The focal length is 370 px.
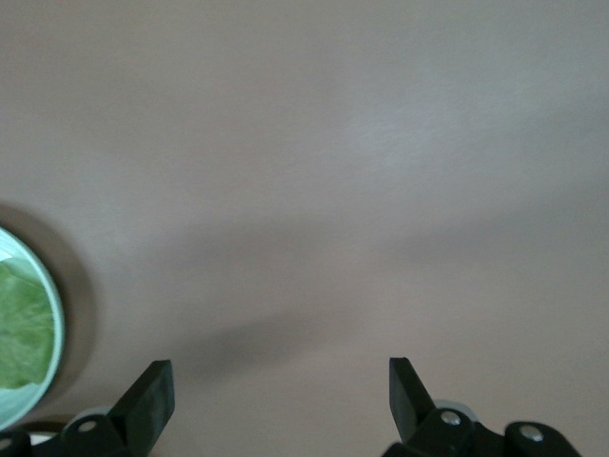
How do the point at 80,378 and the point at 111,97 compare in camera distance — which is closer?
the point at 111,97

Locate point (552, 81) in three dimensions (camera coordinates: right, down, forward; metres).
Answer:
(0.204, -0.124, 0.303)

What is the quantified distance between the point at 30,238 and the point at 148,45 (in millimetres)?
195

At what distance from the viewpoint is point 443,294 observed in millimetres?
323

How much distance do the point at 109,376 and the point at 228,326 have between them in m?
0.120

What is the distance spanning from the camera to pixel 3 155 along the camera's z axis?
0.311 metres

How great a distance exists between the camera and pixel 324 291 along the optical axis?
1.061 ft

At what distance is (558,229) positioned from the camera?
0.316 meters

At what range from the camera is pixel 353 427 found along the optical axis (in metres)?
0.336

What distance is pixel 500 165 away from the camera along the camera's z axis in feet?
1.020

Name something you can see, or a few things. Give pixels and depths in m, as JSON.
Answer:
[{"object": "mint green plate", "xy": [54, 314], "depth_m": 0.309}, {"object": "lettuce", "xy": [19, 328], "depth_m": 0.307}]

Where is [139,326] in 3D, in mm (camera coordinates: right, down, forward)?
(-149, 86, 327)

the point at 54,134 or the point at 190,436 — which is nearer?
the point at 54,134

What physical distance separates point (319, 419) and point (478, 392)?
147 millimetres

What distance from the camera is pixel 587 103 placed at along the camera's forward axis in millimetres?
305

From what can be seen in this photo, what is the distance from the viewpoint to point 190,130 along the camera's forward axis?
1.014ft

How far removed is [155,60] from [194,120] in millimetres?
58

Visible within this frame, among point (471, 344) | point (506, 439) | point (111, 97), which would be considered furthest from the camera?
point (471, 344)
